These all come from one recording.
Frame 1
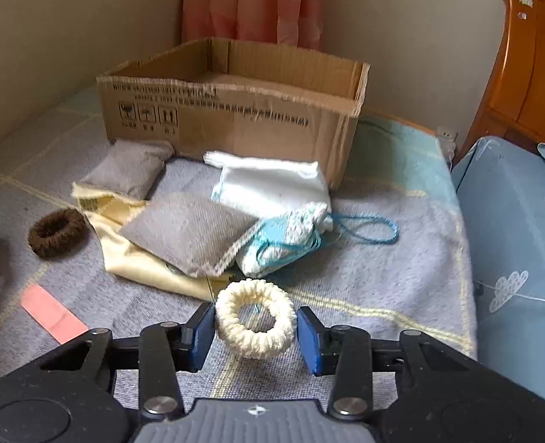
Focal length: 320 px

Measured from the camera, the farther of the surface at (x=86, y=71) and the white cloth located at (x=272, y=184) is the surface at (x=86, y=71).
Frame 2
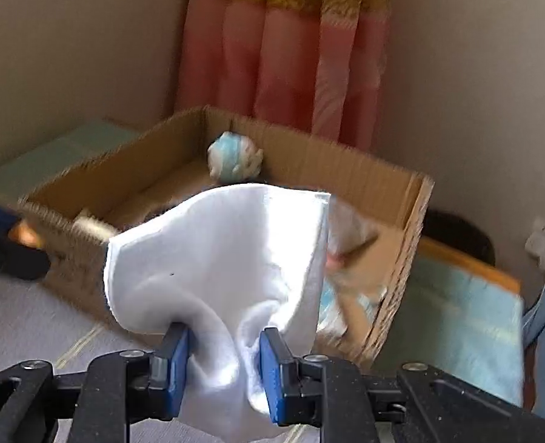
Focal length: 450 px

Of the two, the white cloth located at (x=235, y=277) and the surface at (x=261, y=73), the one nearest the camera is the white cloth located at (x=235, y=277).
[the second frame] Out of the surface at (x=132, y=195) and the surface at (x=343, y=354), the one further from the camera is the surface at (x=132, y=195).
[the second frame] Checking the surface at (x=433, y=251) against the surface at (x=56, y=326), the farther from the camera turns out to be the surface at (x=433, y=251).
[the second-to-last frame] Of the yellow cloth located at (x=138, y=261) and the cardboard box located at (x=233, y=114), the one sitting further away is the cardboard box.
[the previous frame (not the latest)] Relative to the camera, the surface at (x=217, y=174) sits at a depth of 11.4 inches.
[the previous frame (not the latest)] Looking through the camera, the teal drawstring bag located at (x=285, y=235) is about 8.0 inches away.
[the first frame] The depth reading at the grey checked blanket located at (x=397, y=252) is 9.4 inches.
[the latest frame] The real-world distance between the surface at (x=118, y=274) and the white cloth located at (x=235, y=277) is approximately 1.3 inches.
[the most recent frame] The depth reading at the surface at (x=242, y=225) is 5.1 inches.
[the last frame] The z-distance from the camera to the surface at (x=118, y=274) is 4.9 inches.
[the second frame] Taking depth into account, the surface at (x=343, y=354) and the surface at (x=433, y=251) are 10.4 inches apart.
